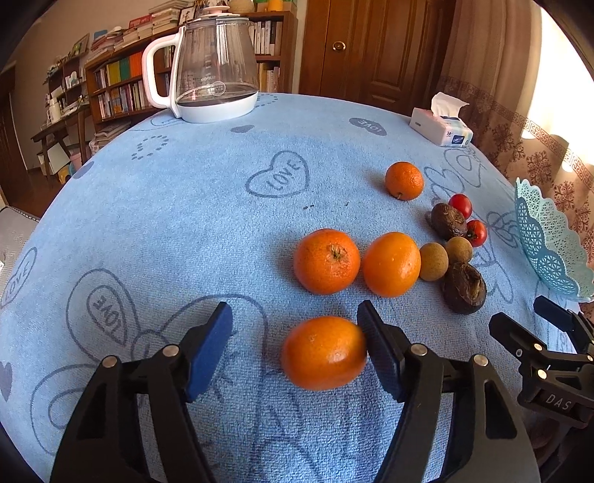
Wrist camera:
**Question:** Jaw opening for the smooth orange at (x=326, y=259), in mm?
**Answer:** Roughly 38 mm.

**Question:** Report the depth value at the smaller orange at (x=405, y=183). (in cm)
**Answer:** Roughly 19.1 cm.

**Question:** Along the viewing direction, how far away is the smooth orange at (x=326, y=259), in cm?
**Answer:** Roughly 12.0 cm.

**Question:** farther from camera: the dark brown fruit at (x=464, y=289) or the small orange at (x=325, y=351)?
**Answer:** The dark brown fruit.

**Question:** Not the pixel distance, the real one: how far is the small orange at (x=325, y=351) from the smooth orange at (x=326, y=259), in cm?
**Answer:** Roughly 5.0 cm.

